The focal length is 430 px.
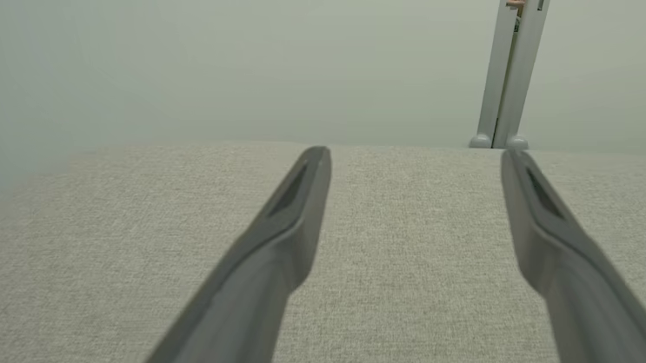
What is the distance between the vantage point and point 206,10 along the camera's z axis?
668 mm

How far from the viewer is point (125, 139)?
807 mm

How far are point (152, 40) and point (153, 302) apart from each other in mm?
545

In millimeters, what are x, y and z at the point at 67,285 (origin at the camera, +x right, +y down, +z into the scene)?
(-155, 63, 296)

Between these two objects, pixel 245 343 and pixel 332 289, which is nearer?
pixel 245 343

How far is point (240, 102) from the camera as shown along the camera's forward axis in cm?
74.8

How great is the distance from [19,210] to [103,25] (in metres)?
0.430

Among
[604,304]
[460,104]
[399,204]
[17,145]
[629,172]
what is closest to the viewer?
[604,304]

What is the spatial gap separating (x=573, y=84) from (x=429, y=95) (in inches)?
9.98

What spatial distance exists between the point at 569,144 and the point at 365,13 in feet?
1.462

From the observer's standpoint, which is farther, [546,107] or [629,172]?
[546,107]

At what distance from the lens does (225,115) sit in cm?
76.4

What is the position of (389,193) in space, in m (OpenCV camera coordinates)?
(0.057, 0.010, 0.359)

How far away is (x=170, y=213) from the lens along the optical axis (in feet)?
1.149

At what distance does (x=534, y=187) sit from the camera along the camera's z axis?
0.088m

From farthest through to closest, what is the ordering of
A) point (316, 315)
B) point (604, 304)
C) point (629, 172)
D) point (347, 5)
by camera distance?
point (347, 5) > point (629, 172) > point (316, 315) > point (604, 304)

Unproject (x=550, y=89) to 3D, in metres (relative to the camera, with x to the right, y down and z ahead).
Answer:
(0.392, -0.159, 0.669)

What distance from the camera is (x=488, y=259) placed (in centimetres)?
28.6

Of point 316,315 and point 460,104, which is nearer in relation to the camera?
point 316,315

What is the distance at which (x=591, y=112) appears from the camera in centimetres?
68.1

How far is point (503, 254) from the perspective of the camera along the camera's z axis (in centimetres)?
28.9

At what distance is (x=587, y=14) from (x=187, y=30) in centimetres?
63.8

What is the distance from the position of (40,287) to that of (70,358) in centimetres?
6.8
